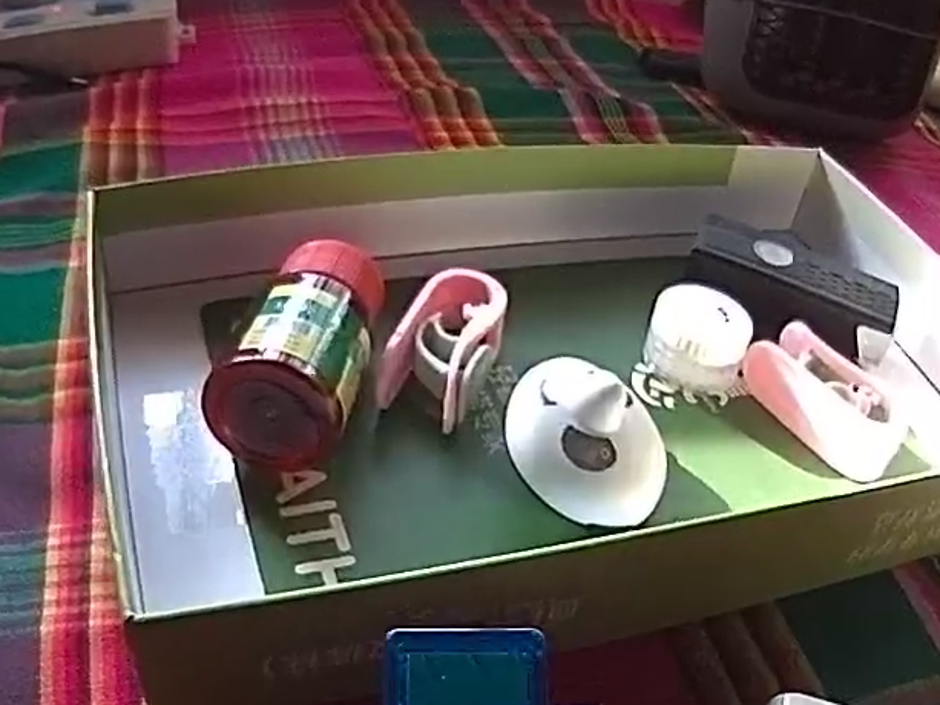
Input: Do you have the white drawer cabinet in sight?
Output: No.
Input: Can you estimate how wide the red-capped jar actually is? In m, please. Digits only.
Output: 0.028
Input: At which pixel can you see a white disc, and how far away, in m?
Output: column 591, row 451, 0.199 m
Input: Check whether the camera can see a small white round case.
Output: Yes.
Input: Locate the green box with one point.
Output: column 614, row 596
